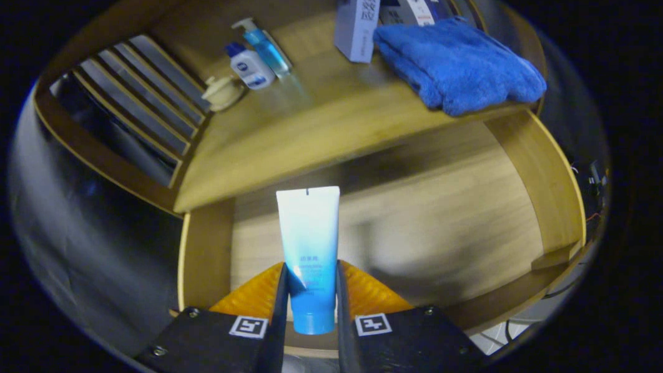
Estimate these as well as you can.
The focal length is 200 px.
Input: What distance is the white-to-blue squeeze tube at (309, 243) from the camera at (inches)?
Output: 4.8 inches
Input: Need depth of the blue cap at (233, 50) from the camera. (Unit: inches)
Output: 10.3 inches
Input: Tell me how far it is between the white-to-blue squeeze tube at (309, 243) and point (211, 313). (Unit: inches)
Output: 2.9 inches
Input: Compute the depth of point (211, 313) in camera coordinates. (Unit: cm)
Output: 6.1 centimeters
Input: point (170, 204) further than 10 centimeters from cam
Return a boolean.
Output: true
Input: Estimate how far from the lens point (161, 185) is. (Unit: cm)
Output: 24.1 centimeters
